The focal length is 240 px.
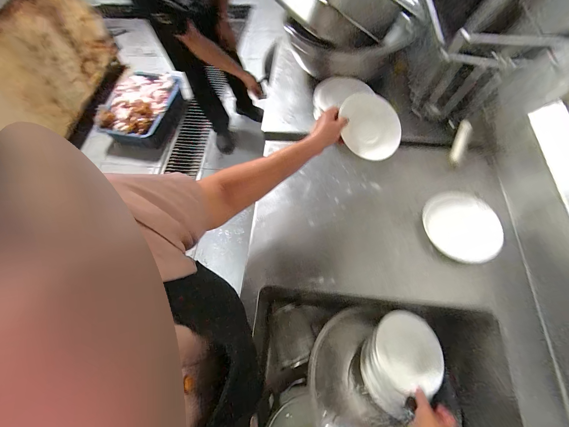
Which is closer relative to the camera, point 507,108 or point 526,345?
point 526,345

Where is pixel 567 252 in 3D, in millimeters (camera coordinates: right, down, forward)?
(517, 72, 442)

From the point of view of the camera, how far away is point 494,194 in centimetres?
59.2

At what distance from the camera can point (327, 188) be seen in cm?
57.3

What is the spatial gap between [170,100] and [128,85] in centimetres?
35.1

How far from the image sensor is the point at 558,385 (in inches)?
15.71

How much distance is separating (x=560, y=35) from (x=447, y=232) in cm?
42.5

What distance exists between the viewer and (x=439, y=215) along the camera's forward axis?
52.9 cm

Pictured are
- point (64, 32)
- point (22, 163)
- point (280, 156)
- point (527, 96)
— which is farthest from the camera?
point (64, 32)

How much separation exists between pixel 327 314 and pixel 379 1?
0.761 meters

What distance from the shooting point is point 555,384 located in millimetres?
402

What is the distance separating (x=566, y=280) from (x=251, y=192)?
1.945 feet

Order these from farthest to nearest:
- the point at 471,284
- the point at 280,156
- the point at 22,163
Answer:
the point at 471,284 → the point at 280,156 → the point at 22,163

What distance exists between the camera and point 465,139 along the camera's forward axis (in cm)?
60.8

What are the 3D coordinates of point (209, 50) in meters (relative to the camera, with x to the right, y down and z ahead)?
(-0.362, -0.784, 1.166)

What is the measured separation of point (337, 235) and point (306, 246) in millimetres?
76

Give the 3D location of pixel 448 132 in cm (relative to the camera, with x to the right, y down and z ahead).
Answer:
(45.0, -22.1, 66.5)

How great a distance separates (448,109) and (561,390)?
0.613m

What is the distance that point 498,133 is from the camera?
59.2cm

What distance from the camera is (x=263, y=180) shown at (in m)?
0.454

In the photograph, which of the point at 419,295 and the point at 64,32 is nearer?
the point at 419,295

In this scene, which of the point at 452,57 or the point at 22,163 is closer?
the point at 22,163

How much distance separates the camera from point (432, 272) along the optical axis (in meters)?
0.508
